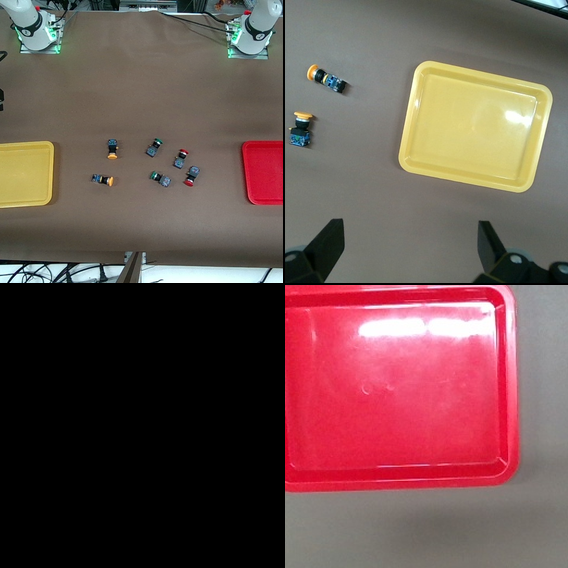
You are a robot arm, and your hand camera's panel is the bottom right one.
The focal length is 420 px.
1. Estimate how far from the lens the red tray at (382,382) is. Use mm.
570 millimeters
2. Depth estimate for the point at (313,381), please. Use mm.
579 millimeters
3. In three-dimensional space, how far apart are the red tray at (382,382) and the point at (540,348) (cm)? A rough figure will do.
21 centimeters
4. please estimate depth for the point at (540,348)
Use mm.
546 millimeters
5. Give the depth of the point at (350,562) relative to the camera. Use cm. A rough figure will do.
61 centimeters
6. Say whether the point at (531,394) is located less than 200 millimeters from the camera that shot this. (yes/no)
no
